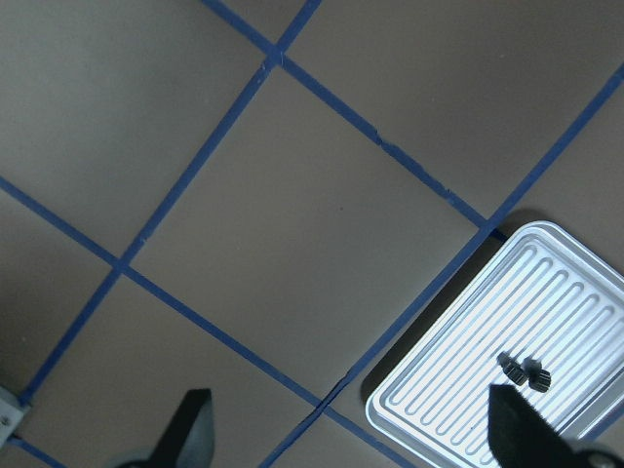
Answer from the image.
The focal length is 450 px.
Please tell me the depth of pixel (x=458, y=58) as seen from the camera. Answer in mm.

From the lens, pixel (x=458, y=58) is about 375 millimetres away.

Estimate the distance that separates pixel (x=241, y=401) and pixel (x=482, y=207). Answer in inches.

Measured in 3D, the distance from pixel (x=241, y=401) to pixel (x=482, y=207) is 11.9 inches.

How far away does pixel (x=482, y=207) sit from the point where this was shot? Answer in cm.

In this image, the depth of pixel (x=482, y=207) is roughly 40.7 centimetres.

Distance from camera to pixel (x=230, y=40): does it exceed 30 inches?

no

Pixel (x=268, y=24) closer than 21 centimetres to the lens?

no

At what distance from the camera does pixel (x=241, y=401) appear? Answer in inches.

In this image, the depth of pixel (x=241, y=401) is roughly 18.3 inches.

